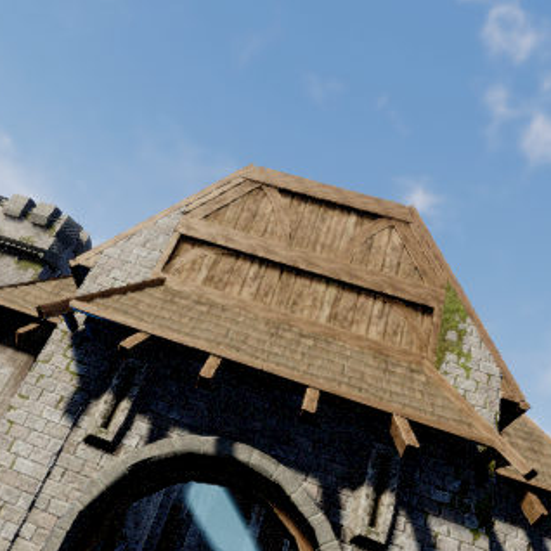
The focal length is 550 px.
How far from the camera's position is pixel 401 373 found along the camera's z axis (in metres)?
8.01

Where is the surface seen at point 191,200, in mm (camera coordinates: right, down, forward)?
(-1504, -1300, 9677)

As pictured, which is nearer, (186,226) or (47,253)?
(186,226)

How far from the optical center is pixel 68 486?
672 cm

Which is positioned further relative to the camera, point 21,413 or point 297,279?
point 297,279

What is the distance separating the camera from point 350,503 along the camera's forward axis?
23.2 ft

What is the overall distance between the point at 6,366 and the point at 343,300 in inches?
271

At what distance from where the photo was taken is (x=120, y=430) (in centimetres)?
713

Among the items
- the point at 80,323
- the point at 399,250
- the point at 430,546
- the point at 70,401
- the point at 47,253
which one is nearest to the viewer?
the point at 430,546

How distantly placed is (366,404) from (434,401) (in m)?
1.07

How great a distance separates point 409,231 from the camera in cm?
988

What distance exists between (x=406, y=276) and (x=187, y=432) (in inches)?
173

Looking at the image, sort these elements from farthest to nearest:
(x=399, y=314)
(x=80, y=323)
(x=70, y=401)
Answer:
(x=399, y=314), (x=80, y=323), (x=70, y=401)

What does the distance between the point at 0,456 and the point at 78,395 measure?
4.06 ft

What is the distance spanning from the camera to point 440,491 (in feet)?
23.9

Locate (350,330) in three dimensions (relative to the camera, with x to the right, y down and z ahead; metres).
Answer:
(1.11, 0.86, 8.64)

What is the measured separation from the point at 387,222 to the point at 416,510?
15.7 ft

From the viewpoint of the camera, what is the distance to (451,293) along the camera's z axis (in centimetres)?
912

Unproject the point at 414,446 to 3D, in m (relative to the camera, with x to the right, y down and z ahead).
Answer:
(1.56, 1.97, 6.51)

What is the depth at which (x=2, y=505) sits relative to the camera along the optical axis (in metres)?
6.44

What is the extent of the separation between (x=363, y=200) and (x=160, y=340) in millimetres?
4639

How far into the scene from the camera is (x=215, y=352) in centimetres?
715

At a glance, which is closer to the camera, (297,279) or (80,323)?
(80,323)
